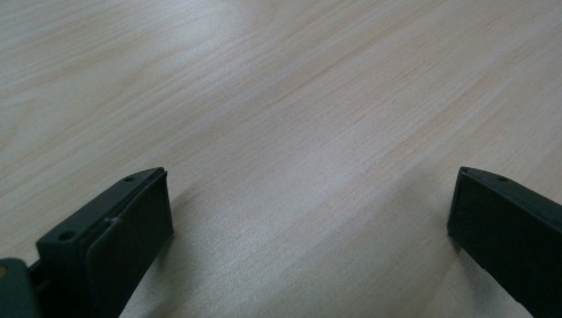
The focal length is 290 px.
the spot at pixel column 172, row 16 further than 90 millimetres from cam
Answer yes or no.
Yes
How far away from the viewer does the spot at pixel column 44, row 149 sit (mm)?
114
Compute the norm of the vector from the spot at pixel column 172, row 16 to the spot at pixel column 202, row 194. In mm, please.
97
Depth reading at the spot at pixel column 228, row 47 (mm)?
136
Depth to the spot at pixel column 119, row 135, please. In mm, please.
117
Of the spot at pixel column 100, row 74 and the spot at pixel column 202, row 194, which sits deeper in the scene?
spot at pixel column 100, row 74
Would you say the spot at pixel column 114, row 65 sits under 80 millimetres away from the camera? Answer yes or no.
No
